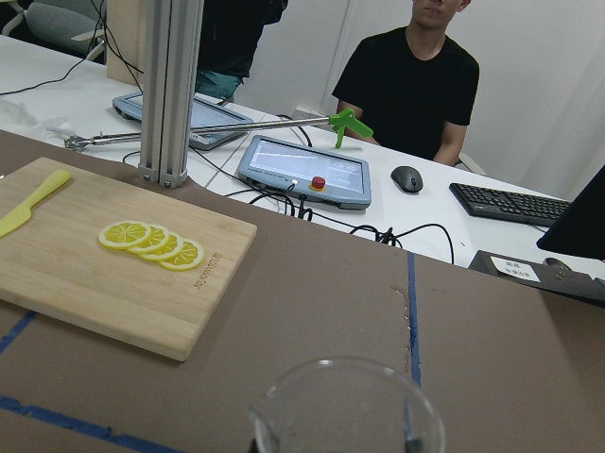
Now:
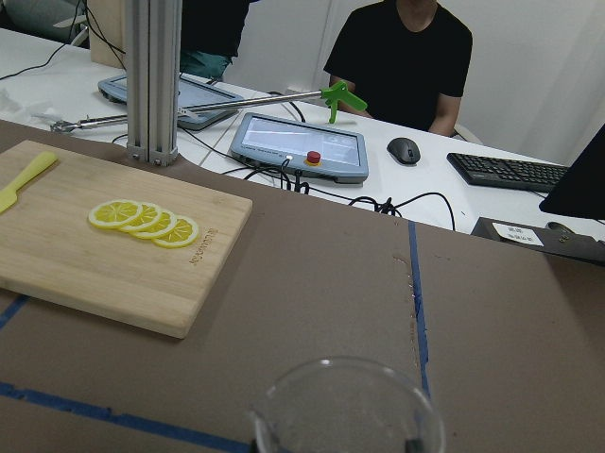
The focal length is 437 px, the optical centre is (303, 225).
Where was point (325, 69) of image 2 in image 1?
[333, 94]
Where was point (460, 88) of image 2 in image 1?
[467, 117]
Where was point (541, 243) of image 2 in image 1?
[537, 279]
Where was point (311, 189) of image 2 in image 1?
[314, 214]
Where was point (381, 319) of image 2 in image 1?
[376, 350]
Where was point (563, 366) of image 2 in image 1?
[553, 406]
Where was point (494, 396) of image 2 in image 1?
[484, 433]
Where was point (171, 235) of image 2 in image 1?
[177, 258]
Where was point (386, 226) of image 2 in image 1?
[385, 257]
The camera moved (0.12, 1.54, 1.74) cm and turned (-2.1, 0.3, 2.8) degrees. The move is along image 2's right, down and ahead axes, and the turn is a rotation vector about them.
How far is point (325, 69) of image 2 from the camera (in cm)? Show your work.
Match in image 1: (333, 94)
Lens distortion: small
Without the rotation = (333, 94) rotated by (2.1, -0.3, -2.8) degrees = (324, 75)
Shift in y = 75 − 69 = 6 px, too small to triangulate
Depth ≈ 159.7 cm
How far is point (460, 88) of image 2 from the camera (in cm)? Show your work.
Match in image 1: (467, 117)
Lens distortion: small
Without the rotation = (467, 117) rotated by (2.1, -0.3, -2.8) degrees = (460, 92)
Shift in y = 92 − 88 = 4 px, too small to triangulate
Depth ≈ 154.1 cm
